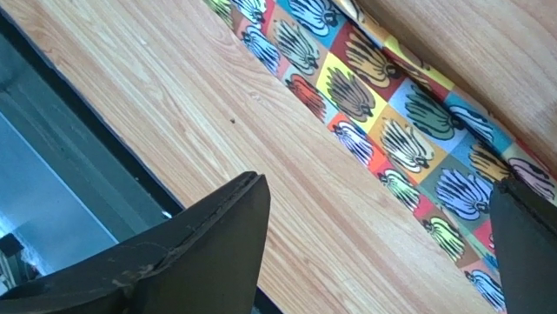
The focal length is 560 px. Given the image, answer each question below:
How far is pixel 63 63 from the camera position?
1.201 feet

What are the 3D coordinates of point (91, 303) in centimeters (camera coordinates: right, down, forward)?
(-2.1, 1.7, 7.2)

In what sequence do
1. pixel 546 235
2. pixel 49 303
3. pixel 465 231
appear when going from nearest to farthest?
pixel 49 303
pixel 546 235
pixel 465 231

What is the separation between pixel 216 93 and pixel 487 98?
0.444ft

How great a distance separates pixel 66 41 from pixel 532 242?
306mm

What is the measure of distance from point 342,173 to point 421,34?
80 millimetres

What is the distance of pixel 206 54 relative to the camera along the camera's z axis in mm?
242

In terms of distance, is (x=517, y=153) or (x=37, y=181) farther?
(x=37, y=181)

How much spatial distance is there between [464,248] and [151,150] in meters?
0.213

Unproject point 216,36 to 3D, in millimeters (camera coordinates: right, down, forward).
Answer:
(-24, -48, 229)

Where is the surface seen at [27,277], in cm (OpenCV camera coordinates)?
(-36.3, 17.6, 91.5)

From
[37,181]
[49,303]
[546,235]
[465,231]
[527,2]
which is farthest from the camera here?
[37,181]

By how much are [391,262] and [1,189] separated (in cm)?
60.5

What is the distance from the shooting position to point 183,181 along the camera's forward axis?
0.338 metres

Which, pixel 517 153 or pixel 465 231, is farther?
pixel 465 231

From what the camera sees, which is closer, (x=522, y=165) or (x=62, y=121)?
(x=522, y=165)

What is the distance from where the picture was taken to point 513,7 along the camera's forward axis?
12.7cm

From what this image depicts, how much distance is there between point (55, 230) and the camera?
643mm

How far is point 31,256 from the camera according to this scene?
83.9cm

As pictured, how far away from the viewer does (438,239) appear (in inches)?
7.45

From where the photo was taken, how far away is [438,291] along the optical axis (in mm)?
219

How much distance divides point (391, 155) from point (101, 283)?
0.112 m

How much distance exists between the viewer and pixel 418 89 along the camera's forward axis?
0.156m
